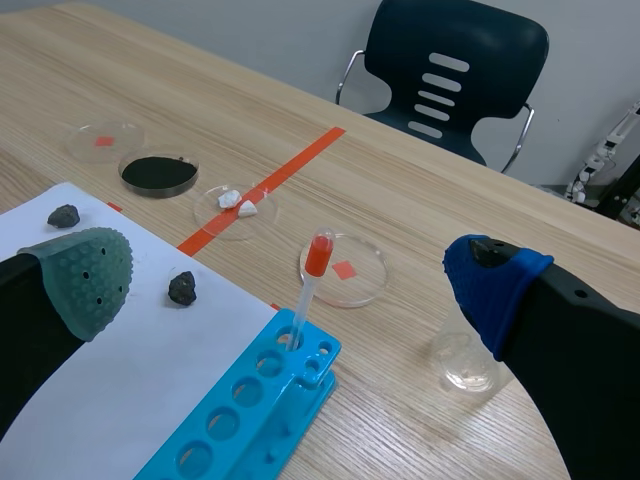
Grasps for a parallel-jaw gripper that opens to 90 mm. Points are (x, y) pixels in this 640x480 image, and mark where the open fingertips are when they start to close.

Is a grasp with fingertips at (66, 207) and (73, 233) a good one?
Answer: Yes

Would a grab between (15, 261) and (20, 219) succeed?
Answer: No

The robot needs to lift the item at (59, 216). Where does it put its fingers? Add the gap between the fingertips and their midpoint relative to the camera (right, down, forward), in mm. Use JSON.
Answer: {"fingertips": [[50, 233], [82, 208]], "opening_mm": 41, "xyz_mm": [-261, -18, 389]}

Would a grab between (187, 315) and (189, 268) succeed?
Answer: Yes

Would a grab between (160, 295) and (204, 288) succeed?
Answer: Yes

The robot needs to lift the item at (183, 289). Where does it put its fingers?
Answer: [[157, 294], [207, 288]]

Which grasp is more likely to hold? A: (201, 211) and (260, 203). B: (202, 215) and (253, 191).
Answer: B

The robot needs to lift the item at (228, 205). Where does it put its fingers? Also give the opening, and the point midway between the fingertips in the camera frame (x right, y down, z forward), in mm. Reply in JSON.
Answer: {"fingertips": [[202, 214], [254, 194]], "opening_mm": 66, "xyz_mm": [-109, -38, 440]}

